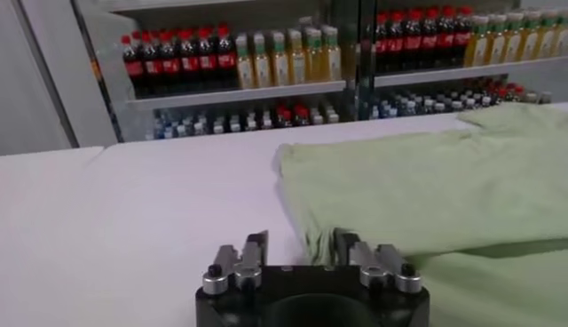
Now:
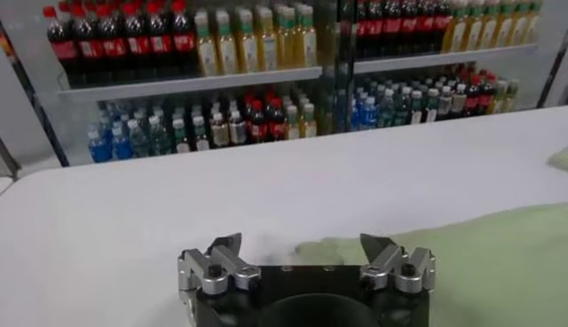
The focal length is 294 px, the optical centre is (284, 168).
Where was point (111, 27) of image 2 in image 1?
[170, 49]
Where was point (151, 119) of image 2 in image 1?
[196, 125]
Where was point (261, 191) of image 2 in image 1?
[266, 157]
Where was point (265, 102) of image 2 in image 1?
[294, 112]
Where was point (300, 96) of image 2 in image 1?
[327, 108]
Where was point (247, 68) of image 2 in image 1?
[278, 82]
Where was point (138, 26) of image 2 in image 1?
[190, 48]
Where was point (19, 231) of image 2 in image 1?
[109, 173]
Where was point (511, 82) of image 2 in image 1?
[543, 94]
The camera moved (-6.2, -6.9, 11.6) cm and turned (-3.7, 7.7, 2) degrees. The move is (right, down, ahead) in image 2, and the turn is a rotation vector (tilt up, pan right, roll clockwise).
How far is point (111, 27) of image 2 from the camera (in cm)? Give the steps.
Match in image 1: (170, 49)
Lens distortion: small
With the camera's turn undone = (170, 49) rotated by (3.7, -7.7, -2) degrees = (112, 23)
Shift in y = 23 - 27 = -4 px, too small to triangulate
Depth by eye ≈ 90.3 cm
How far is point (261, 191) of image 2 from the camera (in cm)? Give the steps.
Match in image 1: (266, 157)
Lens distortion: small
With the camera's turn undone = (266, 157) rotated by (3.7, -7.7, -2) degrees = (225, 139)
Shift in y = 139 - 191 = -52 px
Pixels from centre = 139 - 168 = -29 px
Depth = (focal length * move down - pixels from centre * move ahead) / shift = (294 * (-6.9) - (-29) * 11.6) / (-52) = (-2028.6 - (-336.4)) / (-52) = -1692.2 / (-52) = 32.5 cm
